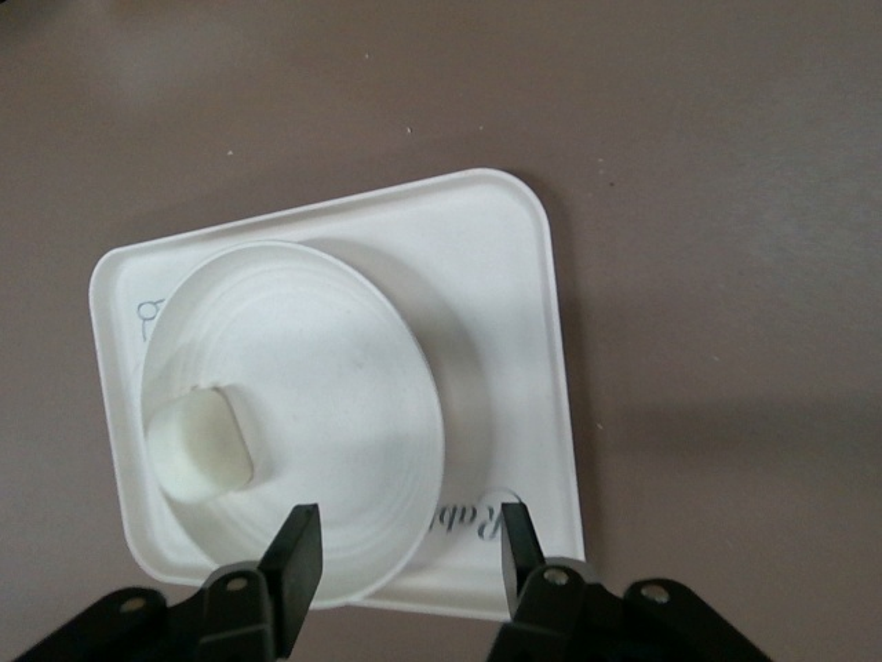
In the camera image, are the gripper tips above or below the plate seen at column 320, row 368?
below
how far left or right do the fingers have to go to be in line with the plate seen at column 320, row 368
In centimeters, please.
left: 5.7 centimeters
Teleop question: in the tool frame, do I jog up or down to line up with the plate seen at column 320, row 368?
up
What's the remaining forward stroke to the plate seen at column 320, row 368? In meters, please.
0.139 meters
